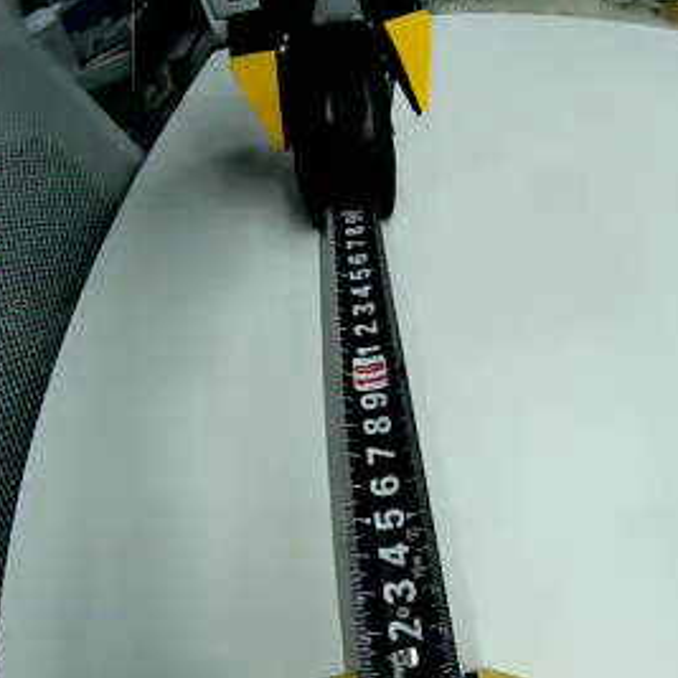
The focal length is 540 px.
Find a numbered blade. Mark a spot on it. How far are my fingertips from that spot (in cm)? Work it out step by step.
Where the fingertips would meet: pixel (432, 654), depth: about 12.5 cm
Numbered blade: pixel (407, 666), depth: about 11.4 cm
Ahead = object depth - fingertip depth = 11.4 - 12.5 = -1.1 cm
Right of the fingertips: about -0.6 cm
Down from the fingertips: about -0.2 cm
Distance = sqrt(ahead^2 + right^2 + down^2) = sqrt((-1.1)^2 + (-0.6)^2 + (-0.2)^2) = 1.3 cm
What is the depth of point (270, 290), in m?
0.204
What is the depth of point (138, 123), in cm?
111.1
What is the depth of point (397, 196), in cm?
23.7
